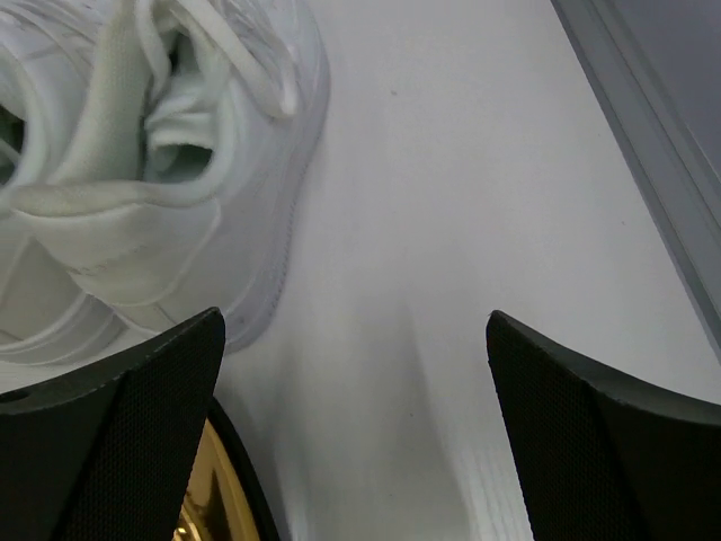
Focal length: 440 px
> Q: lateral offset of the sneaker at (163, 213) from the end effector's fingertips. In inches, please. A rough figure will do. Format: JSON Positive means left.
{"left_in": 2}
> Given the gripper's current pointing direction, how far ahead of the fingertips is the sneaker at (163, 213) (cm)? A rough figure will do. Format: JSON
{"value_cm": 2}
